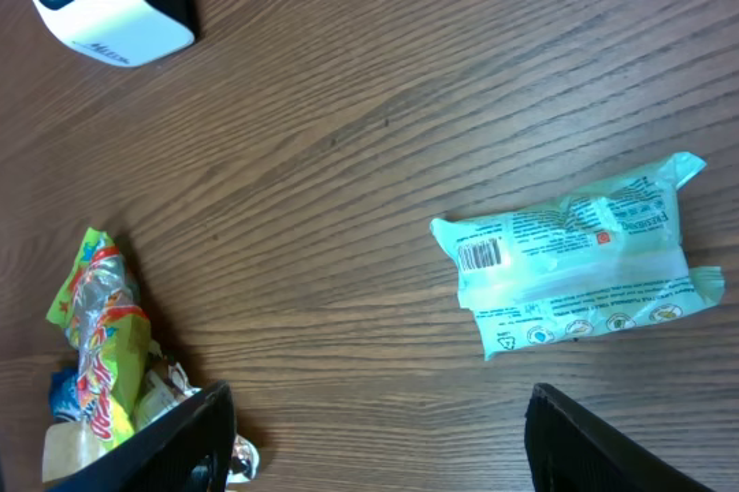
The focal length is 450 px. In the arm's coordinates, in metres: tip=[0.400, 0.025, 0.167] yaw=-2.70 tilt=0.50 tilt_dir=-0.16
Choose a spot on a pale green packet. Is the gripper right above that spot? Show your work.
Pale green packet: at (575, 272)
Spot straight below the gripper: (496, 274)
Gap right in the picture ~ 0.037 m
Gap up in the picture ~ 0.005 m
Picture right, in the arm's axes = (cos(yaw), sin(yaw)) = (cos(-2.70), sin(-2.70)) = (-0.904, -0.427)
Picture up, in the arm's axes = (-sin(yaw), cos(yaw)) = (0.427, -0.904)
Move = gap right * picture right + gap up * picture up = 0.037 * (-0.904, -0.427) + 0.005 * (0.427, -0.904) = (-0.031, -0.020) m
Goal = tip + move = (0.400, 0.025) + (-0.031, -0.020) = (0.369, 0.005) m
Length of the move = sqrt((-0.031)**2 + (-0.020)**2) = 0.037 m
Lined up (within 0.02 m)? 0.037 >= 0.02, so no
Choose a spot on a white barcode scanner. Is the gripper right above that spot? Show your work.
White barcode scanner: at (125, 32)
Spot straight below the gripper: (496, 274)
Gap right in the picture ~ -0.252 m
Gap up in the picture ~ 0.146 m
Picture right, in the arm's axes = (cos(yaw), sin(yaw)) = (cos(-2.70), sin(-2.70)) = (-0.904, -0.427)
Picture up, in the arm's axes = (-sin(yaw), cos(yaw)) = (0.427, -0.904)
Move = gap right * picture right + gap up * picture up = -0.252 * (-0.904, -0.427) + 0.146 * (0.427, -0.904) = (0.290, -0.024) m
Goal = tip + move = (0.400, 0.025) + (0.290, -0.024) = (0.690, 0.001) m
Length of the move = sqrt(0.290**2 + (-0.024)**2) = 0.291 m
Lined up (within 0.02 m)? 0.291 >= 0.02, so no
